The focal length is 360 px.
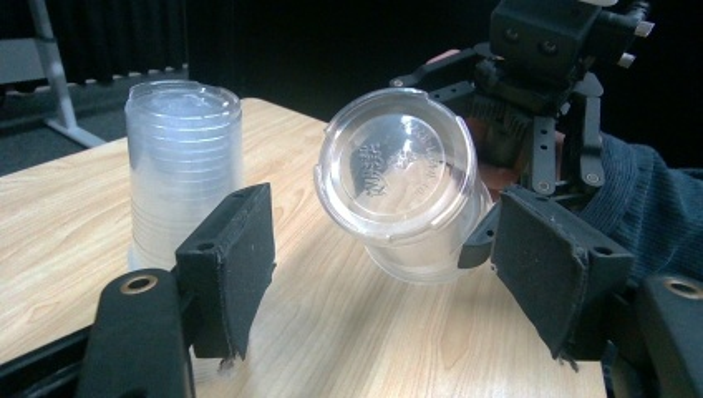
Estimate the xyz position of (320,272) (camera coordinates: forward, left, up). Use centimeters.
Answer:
(34.2, 2.8, -7.1)

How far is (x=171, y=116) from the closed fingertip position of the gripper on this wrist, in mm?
103

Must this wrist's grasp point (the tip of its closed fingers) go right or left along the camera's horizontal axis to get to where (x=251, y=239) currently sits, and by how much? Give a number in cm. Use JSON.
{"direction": "left", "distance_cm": 3.4}

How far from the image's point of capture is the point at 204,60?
145.2 cm

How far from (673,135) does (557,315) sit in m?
1.004

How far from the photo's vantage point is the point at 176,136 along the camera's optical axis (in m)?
0.154

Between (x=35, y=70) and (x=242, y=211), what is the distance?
177.6 cm

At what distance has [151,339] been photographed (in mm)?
54

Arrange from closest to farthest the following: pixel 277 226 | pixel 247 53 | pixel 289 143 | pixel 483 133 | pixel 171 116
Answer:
pixel 171 116
pixel 483 133
pixel 277 226
pixel 289 143
pixel 247 53

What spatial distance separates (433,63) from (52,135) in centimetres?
179.4

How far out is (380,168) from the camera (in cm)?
17.2

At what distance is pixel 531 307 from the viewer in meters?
0.085

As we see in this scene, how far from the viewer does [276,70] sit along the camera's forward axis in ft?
4.252

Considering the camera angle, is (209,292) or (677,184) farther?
(677,184)

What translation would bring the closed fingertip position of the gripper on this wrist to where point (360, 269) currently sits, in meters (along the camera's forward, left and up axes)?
(0.244, 0.000, -0.064)

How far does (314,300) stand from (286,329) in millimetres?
38

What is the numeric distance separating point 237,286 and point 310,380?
0.207 metres

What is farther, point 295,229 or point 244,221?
point 295,229

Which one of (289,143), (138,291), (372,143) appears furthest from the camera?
(289,143)

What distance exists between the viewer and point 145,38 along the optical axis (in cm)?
212.2

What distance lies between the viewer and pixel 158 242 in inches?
6.99

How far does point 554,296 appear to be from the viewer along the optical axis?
77 millimetres

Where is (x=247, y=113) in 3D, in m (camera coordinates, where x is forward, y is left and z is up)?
(0.634, 0.180, 0.150)

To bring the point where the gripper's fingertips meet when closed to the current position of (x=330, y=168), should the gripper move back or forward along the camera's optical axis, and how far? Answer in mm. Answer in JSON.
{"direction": "forward", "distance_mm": 64}

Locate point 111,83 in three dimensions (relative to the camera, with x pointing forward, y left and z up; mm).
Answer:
(2027, 1354, 654)

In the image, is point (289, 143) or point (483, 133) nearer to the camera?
point (483, 133)

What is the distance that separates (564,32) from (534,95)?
0.105ft
